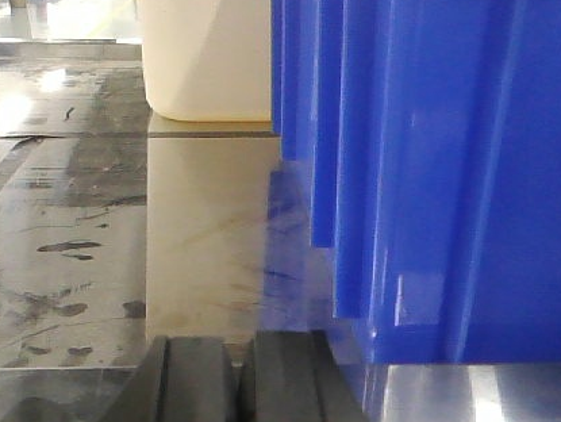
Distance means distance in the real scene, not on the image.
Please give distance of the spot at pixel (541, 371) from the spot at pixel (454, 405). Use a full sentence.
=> The 3D distance between the spot at pixel (541, 371) and the spot at pixel (454, 405) comes to 40mm.
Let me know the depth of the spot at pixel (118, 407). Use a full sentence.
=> Seen from the camera, the spot at pixel (118, 407) lies at a depth of 91mm.
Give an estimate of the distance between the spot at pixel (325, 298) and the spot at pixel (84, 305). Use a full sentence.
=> Taking depth into account, the spot at pixel (325, 298) and the spot at pixel (84, 305) are 111mm apart.
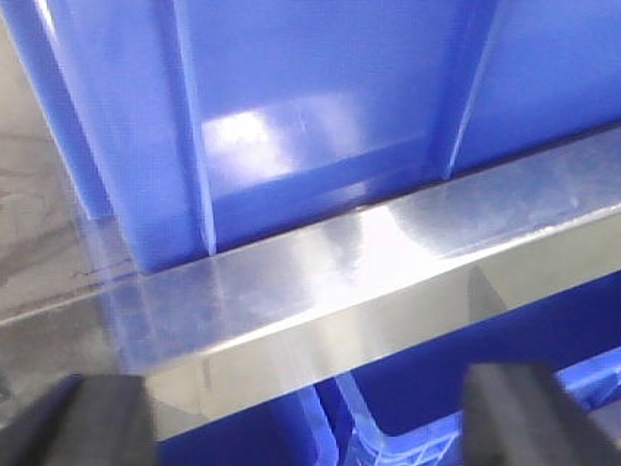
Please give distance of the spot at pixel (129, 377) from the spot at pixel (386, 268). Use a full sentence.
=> The 3D distance between the spot at pixel (129, 377) and the spot at pixel (386, 268) comes to 168mm.
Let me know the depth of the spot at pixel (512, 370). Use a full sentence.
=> Seen from the camera, the spot at pixel (512, 370) lies at a depth of 108mm.
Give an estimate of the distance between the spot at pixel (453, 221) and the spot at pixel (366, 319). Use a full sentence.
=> Taking depth into account, the spot at pixel (453, 221) and the spot at pixel (366, 319) are 53mm apart.
